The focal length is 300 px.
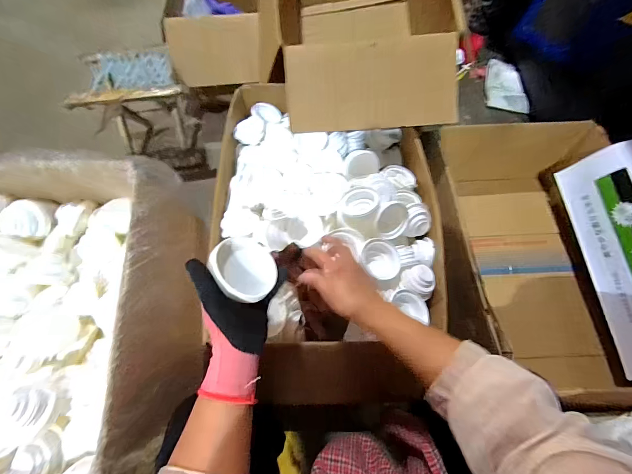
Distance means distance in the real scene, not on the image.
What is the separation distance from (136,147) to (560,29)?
1.606 m

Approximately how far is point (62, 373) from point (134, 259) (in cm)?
22.7

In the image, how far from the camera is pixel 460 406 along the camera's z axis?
0.318 metres

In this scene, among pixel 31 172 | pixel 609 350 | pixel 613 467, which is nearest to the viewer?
pixel 613 467

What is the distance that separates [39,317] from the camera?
0.547m

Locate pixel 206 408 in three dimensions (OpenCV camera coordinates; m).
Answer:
(-0.113, 0.177, 0.310)

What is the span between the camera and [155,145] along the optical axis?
1.172 metres

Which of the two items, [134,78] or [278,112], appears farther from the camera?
[134,78]

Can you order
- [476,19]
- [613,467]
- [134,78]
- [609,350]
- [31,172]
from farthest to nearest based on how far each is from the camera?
1. [476,19]
2. [134,78]
3. [609,350]
4. [31,172]
5. [613,467]

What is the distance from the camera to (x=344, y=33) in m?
1.121

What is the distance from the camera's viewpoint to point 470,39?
1.318 metres

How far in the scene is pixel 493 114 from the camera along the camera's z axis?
1.268 meters

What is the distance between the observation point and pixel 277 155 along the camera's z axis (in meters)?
0.758

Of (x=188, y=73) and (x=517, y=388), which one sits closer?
(x=517, y=388)

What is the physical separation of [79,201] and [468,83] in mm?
1514

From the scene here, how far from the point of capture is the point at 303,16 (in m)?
1.096

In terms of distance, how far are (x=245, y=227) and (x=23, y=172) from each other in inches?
18.16

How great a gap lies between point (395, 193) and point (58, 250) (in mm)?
740

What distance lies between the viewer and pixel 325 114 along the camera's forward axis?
71.2cm

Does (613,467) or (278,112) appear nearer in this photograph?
(613,467)

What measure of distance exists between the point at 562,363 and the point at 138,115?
166.8cm

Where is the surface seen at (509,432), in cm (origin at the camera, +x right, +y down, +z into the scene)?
(18.9, 19.2, 29.4)

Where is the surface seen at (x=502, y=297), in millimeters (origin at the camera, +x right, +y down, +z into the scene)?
(556, 181, 894)
